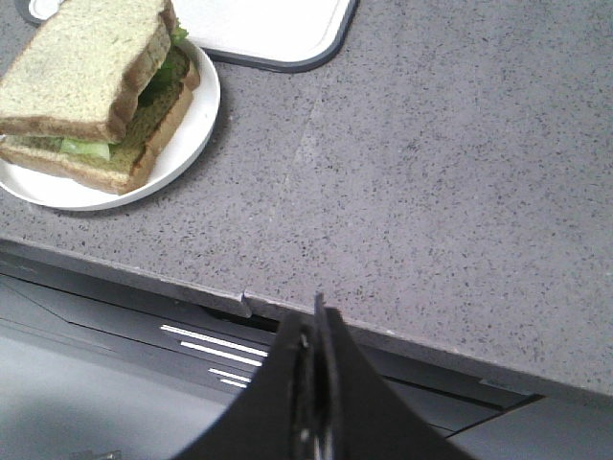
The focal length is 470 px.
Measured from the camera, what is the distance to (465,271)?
0.304m

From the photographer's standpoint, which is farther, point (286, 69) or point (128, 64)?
point (286, 69)

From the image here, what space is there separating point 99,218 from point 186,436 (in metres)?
0.903

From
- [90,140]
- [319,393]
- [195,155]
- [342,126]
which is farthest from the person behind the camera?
[342,126]

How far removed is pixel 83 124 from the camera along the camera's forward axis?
0.292m

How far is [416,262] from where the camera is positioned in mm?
309

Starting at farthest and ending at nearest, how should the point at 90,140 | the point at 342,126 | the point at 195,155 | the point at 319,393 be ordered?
the point at 342,126, the point at 195,155, the point at 90,140, the point at 319,393

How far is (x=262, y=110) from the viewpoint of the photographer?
0.381 metres

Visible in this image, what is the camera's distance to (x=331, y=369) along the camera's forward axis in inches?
3.35

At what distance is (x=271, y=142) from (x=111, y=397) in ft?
3.312

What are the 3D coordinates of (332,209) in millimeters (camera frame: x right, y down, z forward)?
(21, -7, 332)

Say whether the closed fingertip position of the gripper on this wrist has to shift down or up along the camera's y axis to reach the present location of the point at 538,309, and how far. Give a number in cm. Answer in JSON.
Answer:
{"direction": "down", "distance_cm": 2.3}

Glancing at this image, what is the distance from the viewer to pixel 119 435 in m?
1.097

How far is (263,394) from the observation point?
78 mm

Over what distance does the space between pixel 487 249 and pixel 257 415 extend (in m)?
0.271

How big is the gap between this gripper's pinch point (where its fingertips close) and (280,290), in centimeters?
19.0

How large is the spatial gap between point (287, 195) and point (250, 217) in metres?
0.031

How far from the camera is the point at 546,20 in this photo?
1.355 feet

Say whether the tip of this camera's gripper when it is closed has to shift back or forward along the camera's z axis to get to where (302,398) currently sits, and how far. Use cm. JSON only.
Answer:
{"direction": "back", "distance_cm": 3.3}

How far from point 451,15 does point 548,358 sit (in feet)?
0.987

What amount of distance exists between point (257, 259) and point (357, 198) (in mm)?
83

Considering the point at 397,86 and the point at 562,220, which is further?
the point at 397,86

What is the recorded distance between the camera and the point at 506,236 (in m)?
0.315

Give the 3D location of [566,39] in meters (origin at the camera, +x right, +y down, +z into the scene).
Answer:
(0.221, -0.151, 0.400)

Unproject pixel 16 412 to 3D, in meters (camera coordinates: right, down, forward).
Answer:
(-0.683, 0.461, 1.131)

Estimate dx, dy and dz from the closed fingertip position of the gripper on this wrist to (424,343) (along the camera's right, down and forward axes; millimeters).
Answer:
(70, 42, 167)

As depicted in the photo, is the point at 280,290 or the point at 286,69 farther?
the point at 286,69
